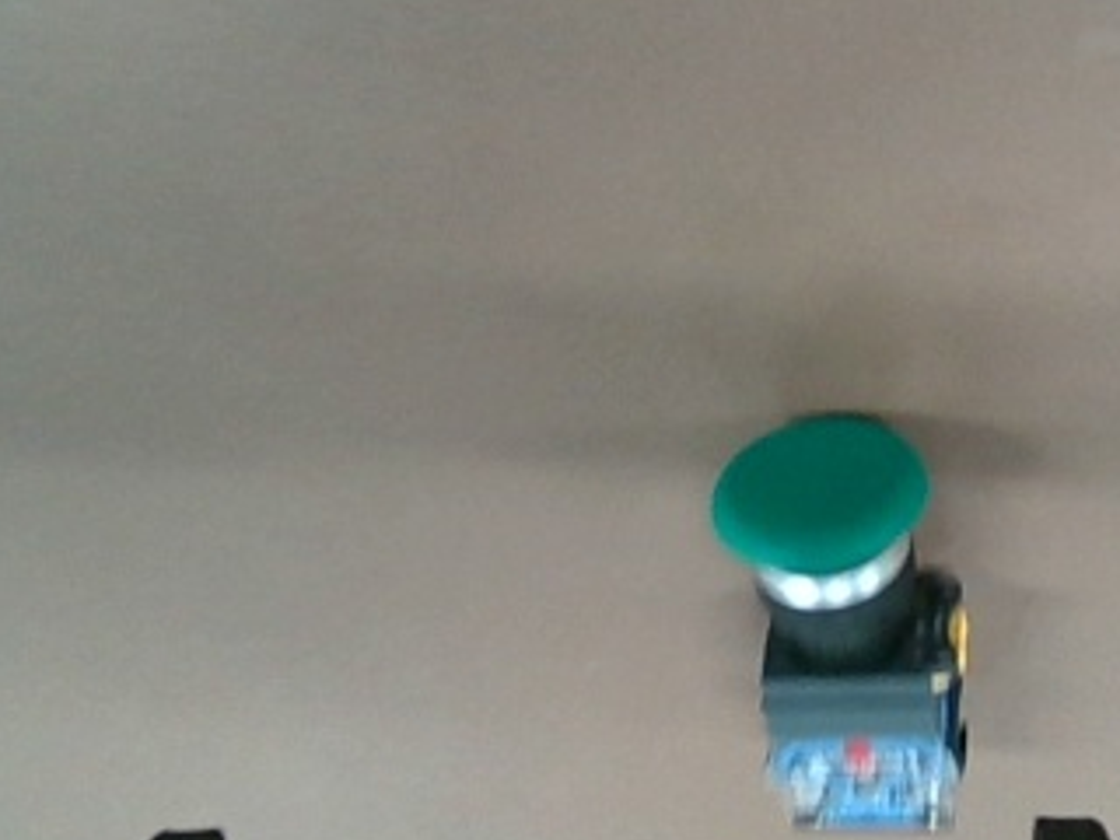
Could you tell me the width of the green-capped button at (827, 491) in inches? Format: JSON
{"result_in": 1.5}

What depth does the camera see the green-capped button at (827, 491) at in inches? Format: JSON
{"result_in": 9.3}

